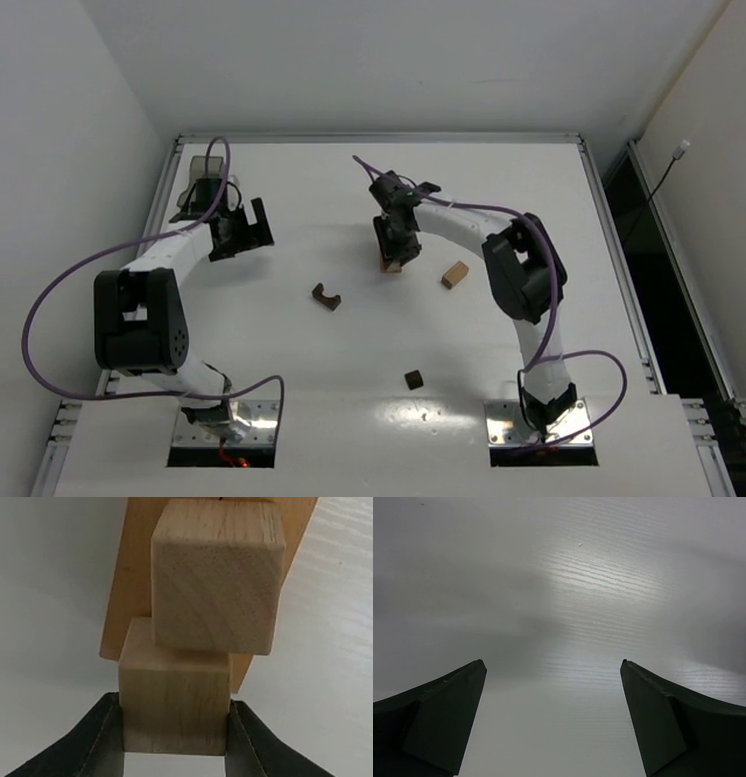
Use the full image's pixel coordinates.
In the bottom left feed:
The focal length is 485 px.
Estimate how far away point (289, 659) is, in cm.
17.1
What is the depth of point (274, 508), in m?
0.124
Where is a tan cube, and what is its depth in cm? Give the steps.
Location: (173, 692)
Edges: (120, 684), (230, 689)
Apparent size = sqrt((230 - 120)**2 + (689 - 684)**2) = 110 px
Physical size ~ 2.9 cm
Depth = focal length * physical size / apparent size = 485 * 2.9 / 110 = 12.8 cm
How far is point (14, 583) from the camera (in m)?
0.166
